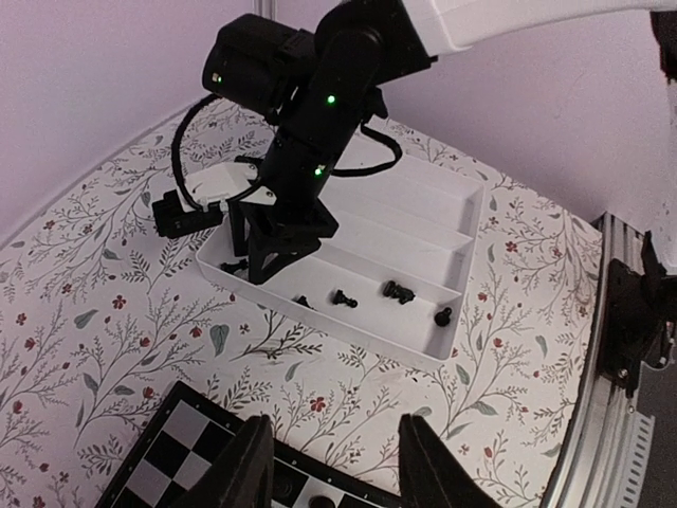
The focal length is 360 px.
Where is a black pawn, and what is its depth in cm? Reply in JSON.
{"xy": [442, 318], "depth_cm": 35.4}
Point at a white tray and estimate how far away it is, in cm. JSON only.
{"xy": [407, 219], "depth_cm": 42.3}
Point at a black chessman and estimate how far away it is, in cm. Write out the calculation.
Pixel: (394, 291)
Edges: (385, 286), (413, 300)
Span in pixels = sqrt((413 - 385)**2 + (300 - 286)**2) = 31 px
True span ~ 3.4 cm
Depth = focal length * true span / span in pixels = 360 * 3.4 / 31 = 39.5 cm
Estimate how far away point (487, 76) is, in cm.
49.2
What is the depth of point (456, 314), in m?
0.341
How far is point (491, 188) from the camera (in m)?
0.499
